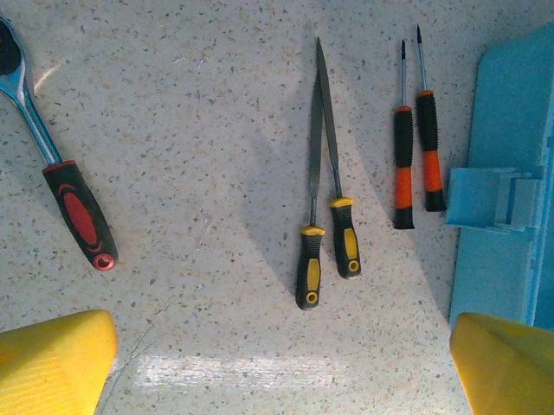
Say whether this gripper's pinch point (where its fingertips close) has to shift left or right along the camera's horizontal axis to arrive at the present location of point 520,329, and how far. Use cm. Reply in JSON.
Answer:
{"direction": "right", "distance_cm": 5.6}

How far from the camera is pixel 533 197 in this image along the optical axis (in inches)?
8.53

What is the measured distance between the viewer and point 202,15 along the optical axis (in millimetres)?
215

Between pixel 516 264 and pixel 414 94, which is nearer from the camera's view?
pixel 516 264

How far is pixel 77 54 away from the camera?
197mm

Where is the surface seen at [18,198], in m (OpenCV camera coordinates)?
(-0.151, -0.005, 0.195)

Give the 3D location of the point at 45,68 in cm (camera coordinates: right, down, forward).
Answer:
(-13.4, -8.0, 19.3)

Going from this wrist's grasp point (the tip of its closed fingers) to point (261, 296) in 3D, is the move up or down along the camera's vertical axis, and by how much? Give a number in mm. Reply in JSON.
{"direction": "down", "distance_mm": 30}

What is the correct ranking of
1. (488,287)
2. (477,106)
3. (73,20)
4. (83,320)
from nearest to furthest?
(83,320) → (73,20) → (488,287) → (477,106)

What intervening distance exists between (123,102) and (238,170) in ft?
0.271

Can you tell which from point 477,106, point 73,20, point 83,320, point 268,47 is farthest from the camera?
point 477,106

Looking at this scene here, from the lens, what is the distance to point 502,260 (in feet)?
0.788

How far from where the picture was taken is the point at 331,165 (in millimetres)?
250

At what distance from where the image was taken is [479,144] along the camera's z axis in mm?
268

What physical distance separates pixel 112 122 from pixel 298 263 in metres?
0.155

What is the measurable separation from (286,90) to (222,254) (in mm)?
122

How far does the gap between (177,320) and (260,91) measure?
0.166 metres

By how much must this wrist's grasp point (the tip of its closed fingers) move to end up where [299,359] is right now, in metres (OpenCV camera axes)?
(0.016, 0.082, 0.163)

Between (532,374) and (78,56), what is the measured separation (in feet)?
0.805

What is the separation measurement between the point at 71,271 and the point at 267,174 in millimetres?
139

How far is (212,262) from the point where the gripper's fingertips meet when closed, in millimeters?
145

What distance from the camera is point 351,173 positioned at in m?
0.255

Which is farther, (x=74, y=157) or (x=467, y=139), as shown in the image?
(x=467, y=139)

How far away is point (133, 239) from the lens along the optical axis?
0.705ft

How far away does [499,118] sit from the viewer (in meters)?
0.252

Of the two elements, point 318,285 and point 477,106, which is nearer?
point 318,285

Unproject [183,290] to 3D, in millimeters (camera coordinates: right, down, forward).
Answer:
(-63, 56, 227)
